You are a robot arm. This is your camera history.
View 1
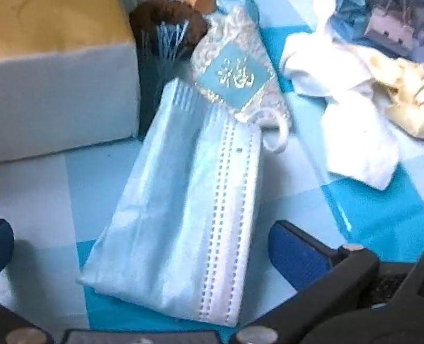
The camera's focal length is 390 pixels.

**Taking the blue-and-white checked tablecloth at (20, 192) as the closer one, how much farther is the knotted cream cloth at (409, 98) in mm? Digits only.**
37

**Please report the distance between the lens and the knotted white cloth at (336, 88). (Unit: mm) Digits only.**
187

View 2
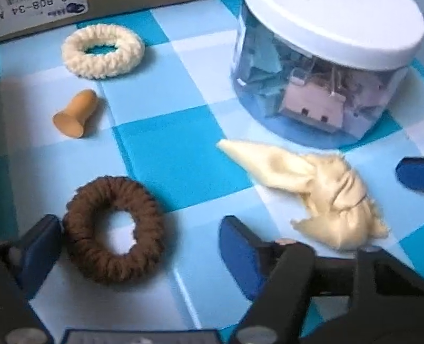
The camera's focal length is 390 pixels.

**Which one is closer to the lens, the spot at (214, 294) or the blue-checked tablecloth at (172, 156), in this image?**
spot at (214, 294)

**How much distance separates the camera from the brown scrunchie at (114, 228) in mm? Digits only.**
167

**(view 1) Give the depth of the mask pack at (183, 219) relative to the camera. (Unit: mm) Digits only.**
139

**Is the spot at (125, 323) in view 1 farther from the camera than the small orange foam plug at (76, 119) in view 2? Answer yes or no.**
no

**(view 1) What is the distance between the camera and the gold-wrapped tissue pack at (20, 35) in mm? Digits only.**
127

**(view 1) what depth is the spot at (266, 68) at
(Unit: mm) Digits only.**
194

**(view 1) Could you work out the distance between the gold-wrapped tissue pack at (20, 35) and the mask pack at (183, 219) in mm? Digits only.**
91

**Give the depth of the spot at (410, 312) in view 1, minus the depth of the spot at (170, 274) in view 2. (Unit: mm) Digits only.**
-94

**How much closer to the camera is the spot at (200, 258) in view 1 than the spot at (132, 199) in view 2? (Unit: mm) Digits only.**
29

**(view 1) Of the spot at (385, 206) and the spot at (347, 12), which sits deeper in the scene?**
spot at (347, 12)

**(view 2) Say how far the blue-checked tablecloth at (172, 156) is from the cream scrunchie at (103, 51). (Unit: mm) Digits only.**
90

